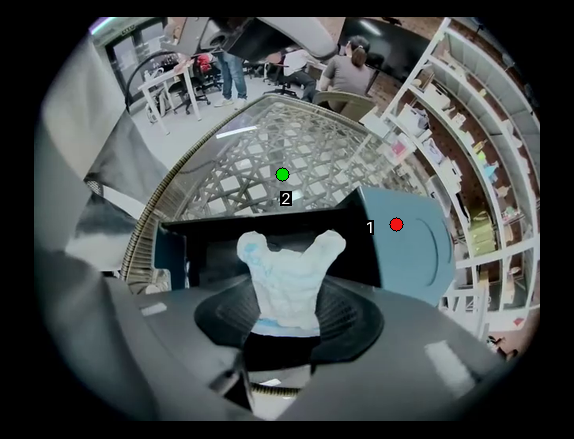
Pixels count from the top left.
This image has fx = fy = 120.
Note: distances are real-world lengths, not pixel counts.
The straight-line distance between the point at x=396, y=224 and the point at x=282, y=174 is 0.173m.
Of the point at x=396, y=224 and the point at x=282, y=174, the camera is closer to the point at x=396, y=224.
